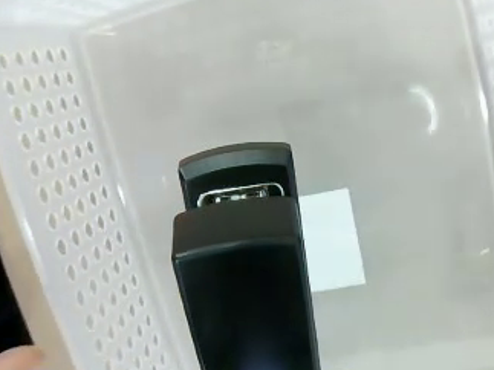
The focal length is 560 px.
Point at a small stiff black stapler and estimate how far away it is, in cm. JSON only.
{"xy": [237, 240], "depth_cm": 10.7}
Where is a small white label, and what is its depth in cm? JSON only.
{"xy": [332, 251], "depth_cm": 27.1}
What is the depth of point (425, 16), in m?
0.225
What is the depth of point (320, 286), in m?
0.279
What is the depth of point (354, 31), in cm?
23.3
